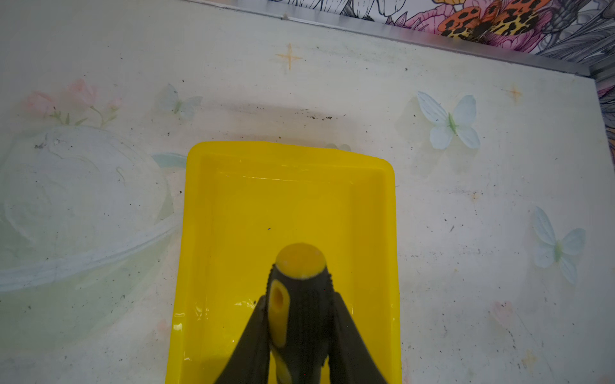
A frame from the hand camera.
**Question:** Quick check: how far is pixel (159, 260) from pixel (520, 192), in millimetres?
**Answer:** Around 493 mm.

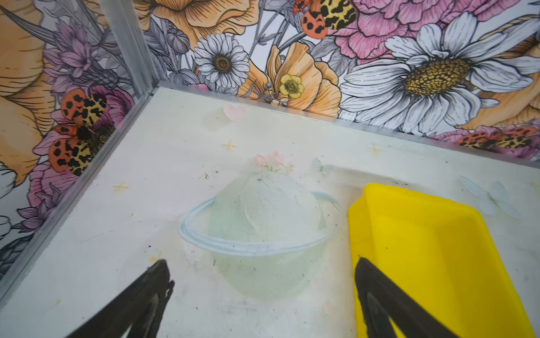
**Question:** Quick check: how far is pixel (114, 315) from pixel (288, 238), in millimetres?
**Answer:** Around 268 mm.

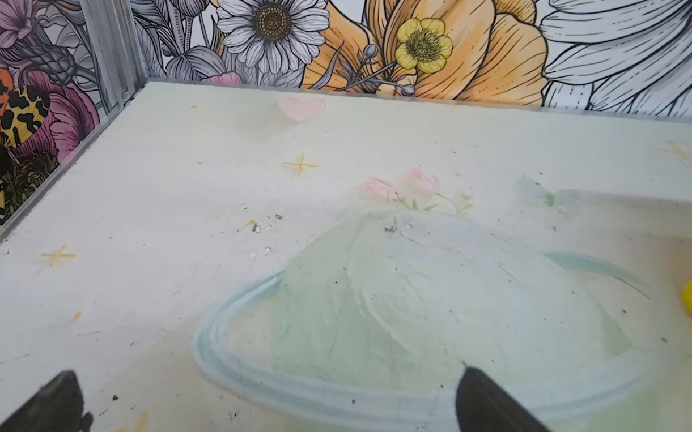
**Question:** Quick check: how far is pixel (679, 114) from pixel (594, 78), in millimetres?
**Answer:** Around 100 mm.

